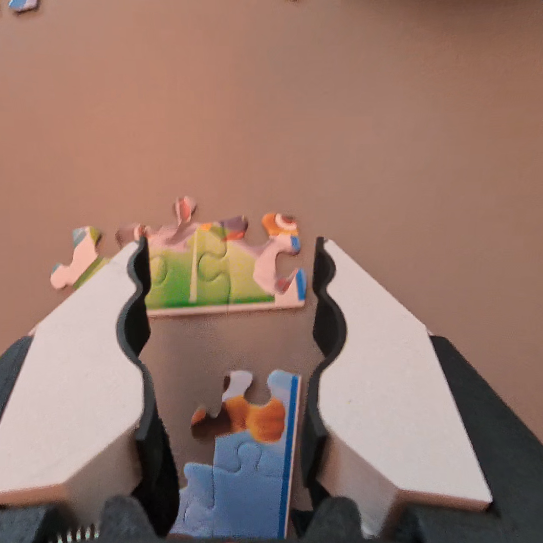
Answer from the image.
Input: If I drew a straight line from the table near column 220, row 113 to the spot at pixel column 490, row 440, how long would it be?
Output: 0.161 m
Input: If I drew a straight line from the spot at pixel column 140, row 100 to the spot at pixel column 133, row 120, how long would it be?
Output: 0.010 m
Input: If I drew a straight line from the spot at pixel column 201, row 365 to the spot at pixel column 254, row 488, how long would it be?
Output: 0.056 m
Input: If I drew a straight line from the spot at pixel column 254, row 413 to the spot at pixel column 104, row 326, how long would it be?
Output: 0.101 m
